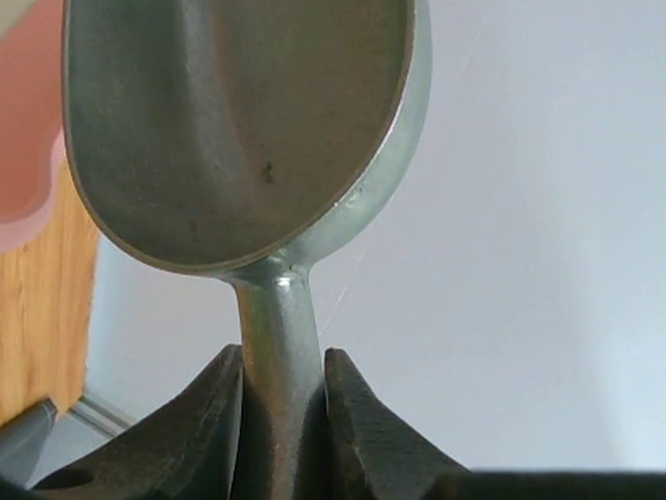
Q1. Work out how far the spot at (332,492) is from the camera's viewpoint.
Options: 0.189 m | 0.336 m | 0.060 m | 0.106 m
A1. 0.106 m

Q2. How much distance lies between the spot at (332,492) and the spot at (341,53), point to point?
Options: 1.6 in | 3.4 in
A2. 3.4 in

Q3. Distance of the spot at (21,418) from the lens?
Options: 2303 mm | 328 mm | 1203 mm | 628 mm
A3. 628 mm

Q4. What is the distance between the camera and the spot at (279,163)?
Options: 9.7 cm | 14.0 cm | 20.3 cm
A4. 14.0 cm

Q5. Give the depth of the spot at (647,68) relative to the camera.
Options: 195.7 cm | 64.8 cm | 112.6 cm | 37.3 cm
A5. 37.3 cm

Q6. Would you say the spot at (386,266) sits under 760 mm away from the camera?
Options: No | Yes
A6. Yes

